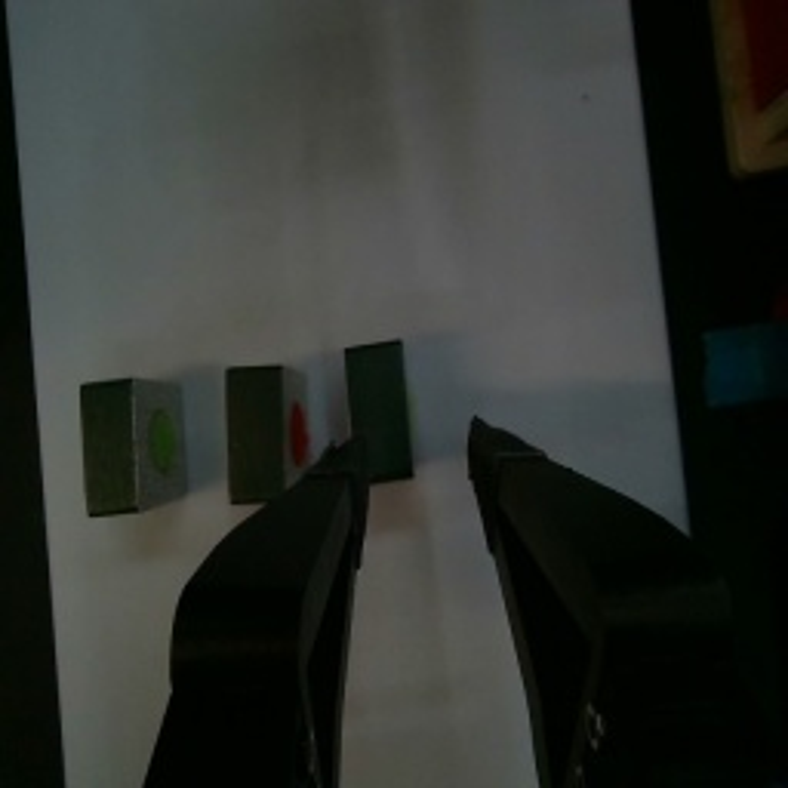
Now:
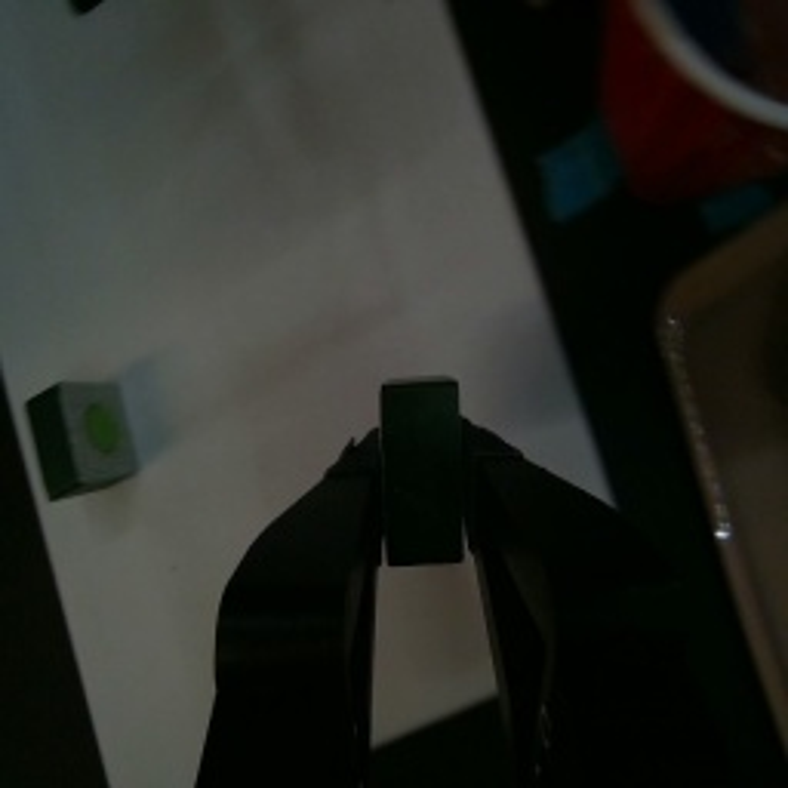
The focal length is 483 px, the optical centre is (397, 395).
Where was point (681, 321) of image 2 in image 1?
out of view
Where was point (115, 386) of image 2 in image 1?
[180, 388]
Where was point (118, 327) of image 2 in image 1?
[198, 321]
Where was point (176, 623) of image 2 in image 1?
hidden
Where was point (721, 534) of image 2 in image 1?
out of view
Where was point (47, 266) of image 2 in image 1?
[122, 209]
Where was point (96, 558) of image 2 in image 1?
[111, 577]
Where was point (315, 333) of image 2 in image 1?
[434, 432]
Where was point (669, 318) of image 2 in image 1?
out of view
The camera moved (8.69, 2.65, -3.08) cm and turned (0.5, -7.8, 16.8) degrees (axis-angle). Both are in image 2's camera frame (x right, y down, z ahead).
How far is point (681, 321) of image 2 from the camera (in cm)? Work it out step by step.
Same point in image 1: out of view, so can't triangulate
Depth ≈ 19.9 cm
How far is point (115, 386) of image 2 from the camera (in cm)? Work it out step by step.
Same point in image 1: (180, 388)
Lens distortion: small
Corrected for the turn = (180, 388) rotated by (-0.5, 7.8, -16.8) degrees = (261, 443)
Parallax in x = 261 − 115 = 146 px
Pixels from centre = 261 − 397 = -136 px
Depth = (focal length × move right − pixels from centre × move ahead) / parallax = (483 × 8.69 − (-136) × (-3.08)) / 146 = (4197.27 − 418.88) / 146 = 3778.39 / 146 = 25.9 cm
